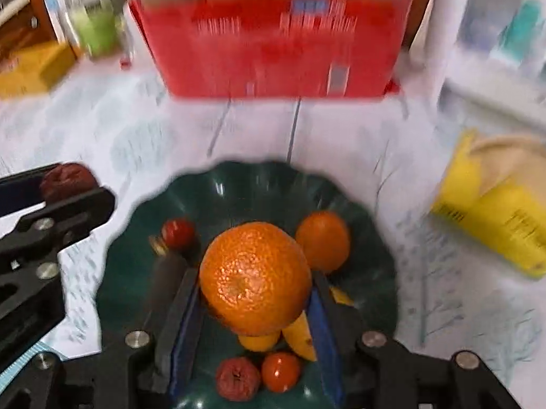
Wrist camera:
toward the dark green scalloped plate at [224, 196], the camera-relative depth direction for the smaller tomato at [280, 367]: farther
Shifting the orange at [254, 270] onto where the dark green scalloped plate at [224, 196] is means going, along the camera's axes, 2.7 centimeters left, 2.3 centimeters up and 19.2 centimeters forward.
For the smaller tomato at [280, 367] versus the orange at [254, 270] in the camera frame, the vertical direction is down.
